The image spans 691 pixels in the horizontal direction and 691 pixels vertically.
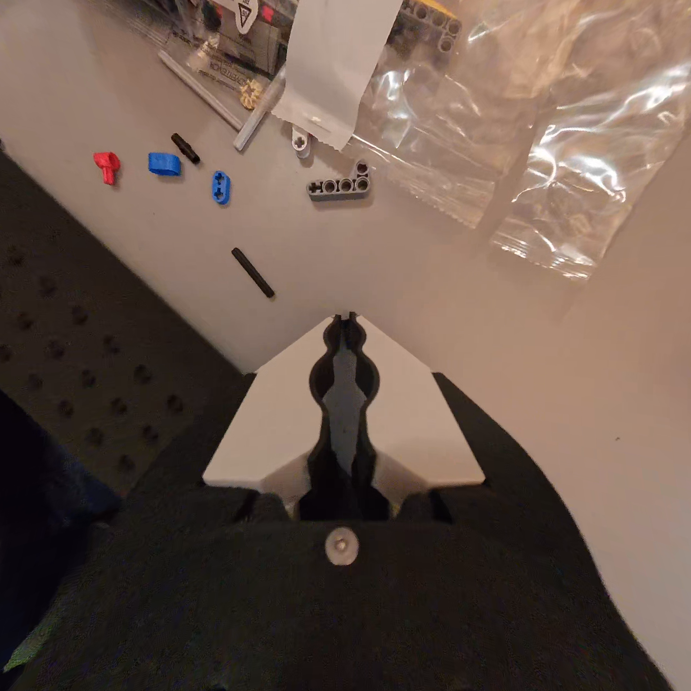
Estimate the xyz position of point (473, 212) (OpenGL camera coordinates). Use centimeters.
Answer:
(6.4, 6.6, -14.5)

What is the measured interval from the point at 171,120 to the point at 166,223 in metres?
0.053

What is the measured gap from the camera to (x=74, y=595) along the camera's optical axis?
0.964 feet

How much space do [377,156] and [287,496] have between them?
0.155m

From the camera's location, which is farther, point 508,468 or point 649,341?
point 649,341

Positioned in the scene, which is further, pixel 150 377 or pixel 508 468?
pixel 150 377

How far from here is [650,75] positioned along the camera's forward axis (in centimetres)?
12.9

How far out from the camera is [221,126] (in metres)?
0.151

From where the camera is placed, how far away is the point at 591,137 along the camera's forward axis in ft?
0.442

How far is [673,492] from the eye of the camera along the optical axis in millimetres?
150

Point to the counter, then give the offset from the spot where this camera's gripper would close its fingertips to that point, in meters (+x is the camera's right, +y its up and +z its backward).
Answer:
(467,356), offset (0.064, -0.020, 0.000)

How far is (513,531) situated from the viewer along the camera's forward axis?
55mm

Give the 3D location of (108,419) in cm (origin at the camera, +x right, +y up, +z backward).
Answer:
(-12.3, -3.8, -15.0)

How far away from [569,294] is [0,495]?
44.0 centimetres

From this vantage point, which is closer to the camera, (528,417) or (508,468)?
(508,468)

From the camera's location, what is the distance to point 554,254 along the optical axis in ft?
0.470

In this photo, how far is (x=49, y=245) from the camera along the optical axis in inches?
5.67
